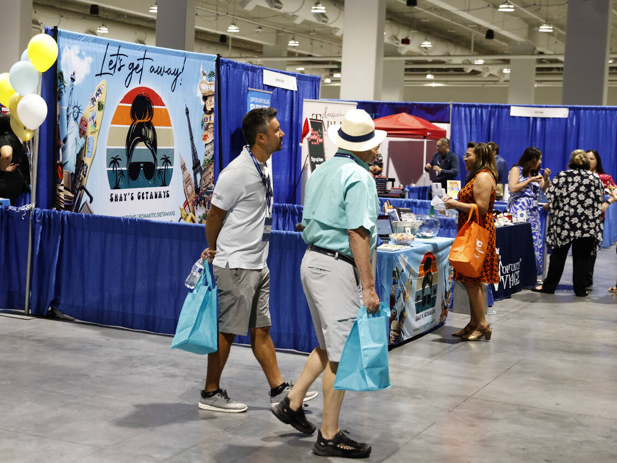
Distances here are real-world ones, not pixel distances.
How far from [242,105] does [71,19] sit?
1400cm

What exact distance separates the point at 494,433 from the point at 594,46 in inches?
454

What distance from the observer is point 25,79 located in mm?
5514

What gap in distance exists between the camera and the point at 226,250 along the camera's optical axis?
351cm

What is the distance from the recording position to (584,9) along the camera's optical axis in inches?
534

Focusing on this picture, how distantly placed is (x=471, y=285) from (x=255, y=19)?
16.5m

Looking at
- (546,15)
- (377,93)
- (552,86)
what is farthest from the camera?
(552,86)

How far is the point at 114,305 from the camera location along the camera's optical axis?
17.7 ft

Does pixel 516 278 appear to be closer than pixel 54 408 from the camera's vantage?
No

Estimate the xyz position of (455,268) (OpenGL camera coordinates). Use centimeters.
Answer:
(107, -27, -545)

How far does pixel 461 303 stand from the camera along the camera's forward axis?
18.9 feet

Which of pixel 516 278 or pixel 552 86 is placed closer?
pixel 516 278

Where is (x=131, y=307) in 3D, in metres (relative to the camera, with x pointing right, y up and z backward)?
(-1.25, -0.54, -5.34)

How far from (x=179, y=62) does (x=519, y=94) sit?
17.8m

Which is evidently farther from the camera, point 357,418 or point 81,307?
point 81,307

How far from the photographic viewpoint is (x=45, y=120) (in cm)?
558

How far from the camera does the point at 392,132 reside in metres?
12.4

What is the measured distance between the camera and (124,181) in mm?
6071

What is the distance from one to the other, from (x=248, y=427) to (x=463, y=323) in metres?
3.11

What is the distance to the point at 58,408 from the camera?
3584mm

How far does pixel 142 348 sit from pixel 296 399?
184cm

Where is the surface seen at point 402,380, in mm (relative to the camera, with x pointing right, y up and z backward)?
(552, -871, -4401)

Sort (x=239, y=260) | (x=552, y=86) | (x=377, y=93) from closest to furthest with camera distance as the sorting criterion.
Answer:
(x=239, y=260), (x=377, y=93), (x=552, y=86)
